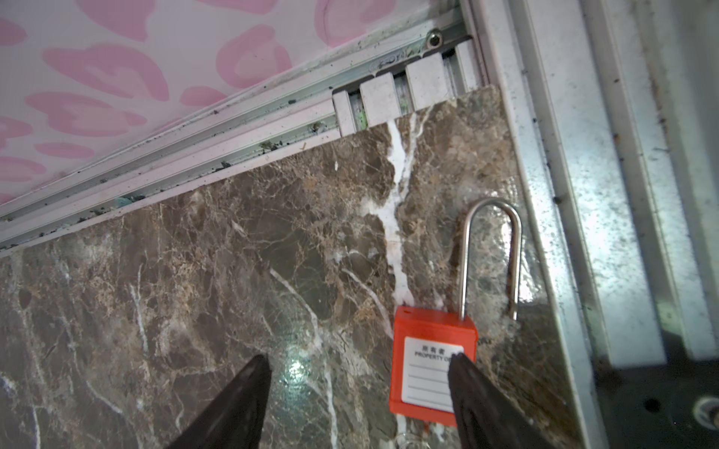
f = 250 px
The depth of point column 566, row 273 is 4.9 inches.
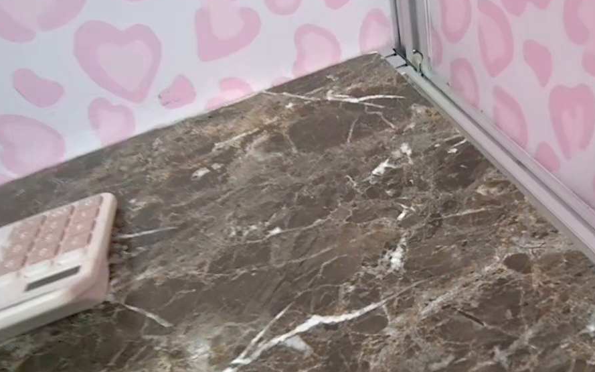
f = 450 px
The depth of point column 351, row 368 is 9.5 inches.
